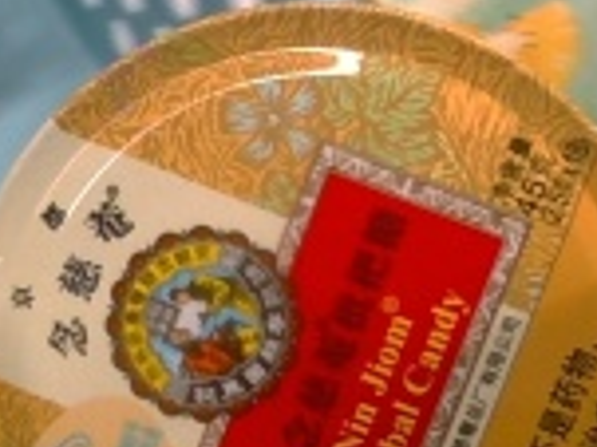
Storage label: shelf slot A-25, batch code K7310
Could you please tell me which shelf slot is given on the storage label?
The storage label gives shelf slot A-25.
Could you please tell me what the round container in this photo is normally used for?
It is normally used for holding and storing candy.
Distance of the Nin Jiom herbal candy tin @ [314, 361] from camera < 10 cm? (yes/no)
Yes
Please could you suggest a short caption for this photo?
Close-up of a gold herbal candy tin
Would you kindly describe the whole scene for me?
A shiny, round gold container with a floral pattern fills most of the view, tilted at an angle. It has a red panel with yellow lettering, a cream band with dark Chinese characters and a round emblem with a scalloped edge. Behind it is a blurry background with blue, white and orange areas.
